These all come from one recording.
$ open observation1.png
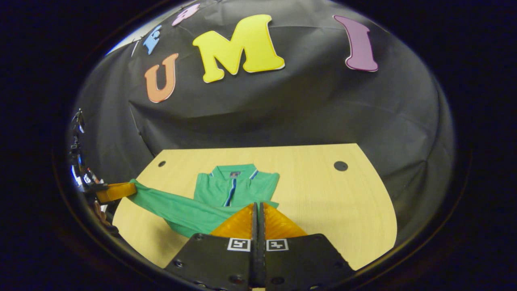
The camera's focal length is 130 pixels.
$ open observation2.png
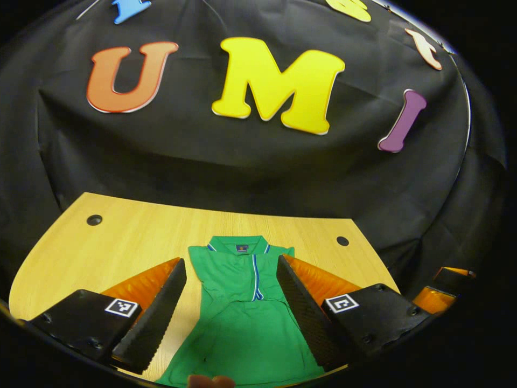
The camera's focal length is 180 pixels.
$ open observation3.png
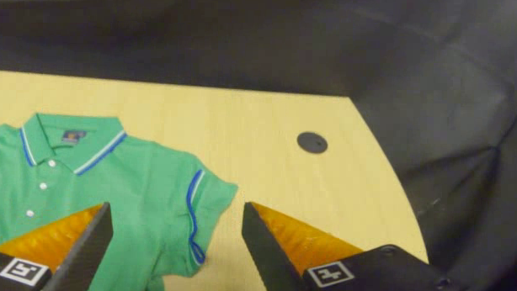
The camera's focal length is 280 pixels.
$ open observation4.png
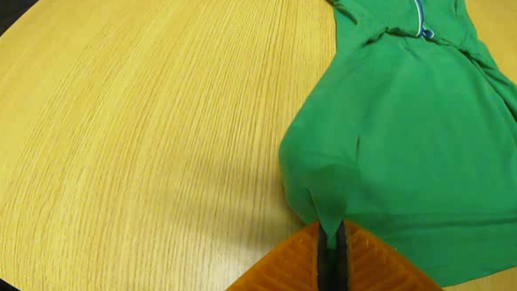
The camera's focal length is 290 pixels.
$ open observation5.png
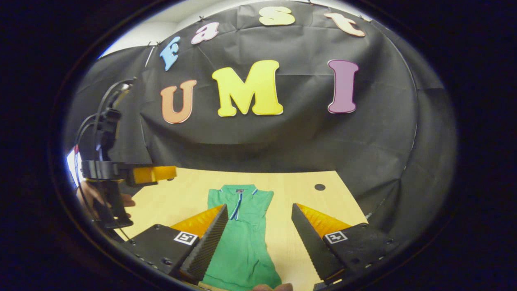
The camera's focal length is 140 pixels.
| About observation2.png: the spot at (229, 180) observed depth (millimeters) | 457 |
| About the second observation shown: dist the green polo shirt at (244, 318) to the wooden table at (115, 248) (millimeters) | 347 |
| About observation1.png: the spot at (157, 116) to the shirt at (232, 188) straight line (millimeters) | 705 |
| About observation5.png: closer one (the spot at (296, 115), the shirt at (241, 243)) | shirt at (241, 243) |
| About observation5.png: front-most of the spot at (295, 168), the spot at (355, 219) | spot at (355, 219) |
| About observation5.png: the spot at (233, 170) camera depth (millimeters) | 788 |
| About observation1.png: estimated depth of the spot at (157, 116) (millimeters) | 601 |
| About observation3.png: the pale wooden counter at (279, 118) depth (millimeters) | 471 |
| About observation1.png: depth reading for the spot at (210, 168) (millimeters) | 479 |
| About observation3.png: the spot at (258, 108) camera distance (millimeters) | 477 |
